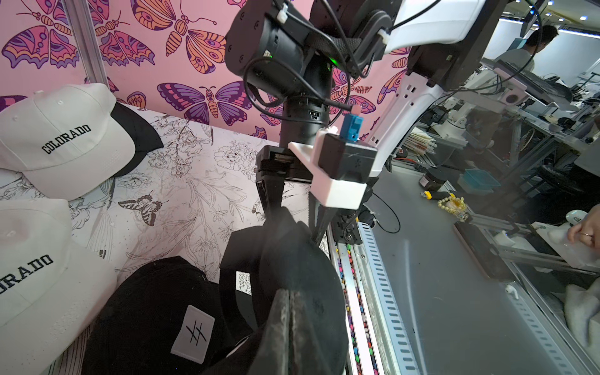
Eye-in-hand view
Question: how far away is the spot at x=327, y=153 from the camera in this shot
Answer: 17.2 centimeters or so.

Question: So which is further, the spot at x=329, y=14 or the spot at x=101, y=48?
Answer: The more distant is the spot at x=101, y=48.

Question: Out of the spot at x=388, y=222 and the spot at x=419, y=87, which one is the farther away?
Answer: It's the spot at x=388, y=222.

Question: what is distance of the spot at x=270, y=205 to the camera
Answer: Around 24.0 centimeters.

